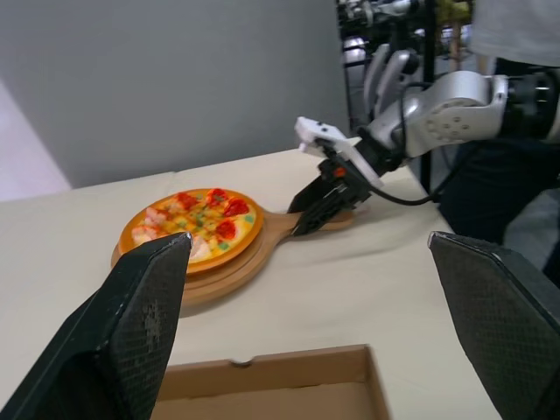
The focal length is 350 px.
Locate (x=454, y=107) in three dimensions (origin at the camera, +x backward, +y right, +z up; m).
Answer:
(-0.303, 0.154, 0.091)

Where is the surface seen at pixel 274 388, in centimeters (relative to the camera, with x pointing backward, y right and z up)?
(-24.6, -0.4, -12.8)

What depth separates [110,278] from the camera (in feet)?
0.227

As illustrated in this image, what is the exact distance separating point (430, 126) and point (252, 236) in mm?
204

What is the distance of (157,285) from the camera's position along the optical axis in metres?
0.074

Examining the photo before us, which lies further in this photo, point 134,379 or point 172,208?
point 172,208

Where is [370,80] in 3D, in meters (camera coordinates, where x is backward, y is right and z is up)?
(-0.380, 0.100, 0.144)

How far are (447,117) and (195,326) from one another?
0.971ft

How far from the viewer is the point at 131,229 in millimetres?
393

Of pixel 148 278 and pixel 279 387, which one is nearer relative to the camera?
pixel 148 278

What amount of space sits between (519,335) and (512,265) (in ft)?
0.046

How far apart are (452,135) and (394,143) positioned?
0.054 meters

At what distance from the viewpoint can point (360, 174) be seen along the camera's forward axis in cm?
34.2

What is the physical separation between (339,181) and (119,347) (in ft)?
1.014

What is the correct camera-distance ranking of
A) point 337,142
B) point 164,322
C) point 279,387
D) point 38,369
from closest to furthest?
point 38,369 < point 164,322 < point 279,387 < point 337,142

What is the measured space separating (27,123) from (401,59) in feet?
2.417

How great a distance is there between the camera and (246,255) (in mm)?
357

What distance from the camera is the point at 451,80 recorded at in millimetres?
311

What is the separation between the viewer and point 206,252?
1.145 feet

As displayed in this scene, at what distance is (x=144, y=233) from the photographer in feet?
1.267

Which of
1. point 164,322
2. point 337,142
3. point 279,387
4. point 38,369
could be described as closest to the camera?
point 38,369

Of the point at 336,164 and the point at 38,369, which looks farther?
the point at 336,164

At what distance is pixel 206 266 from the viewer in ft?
1.092
